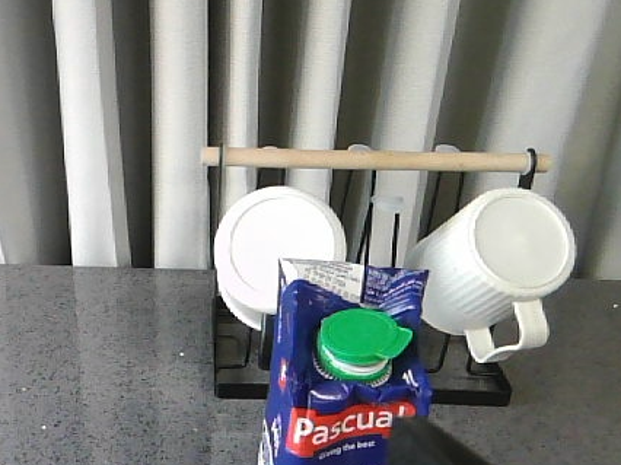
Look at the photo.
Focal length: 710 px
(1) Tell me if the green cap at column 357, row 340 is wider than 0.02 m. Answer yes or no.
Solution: Yes.
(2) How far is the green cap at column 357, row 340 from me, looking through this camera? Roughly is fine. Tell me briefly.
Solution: Roughly 0.28 m from the viewpoint.
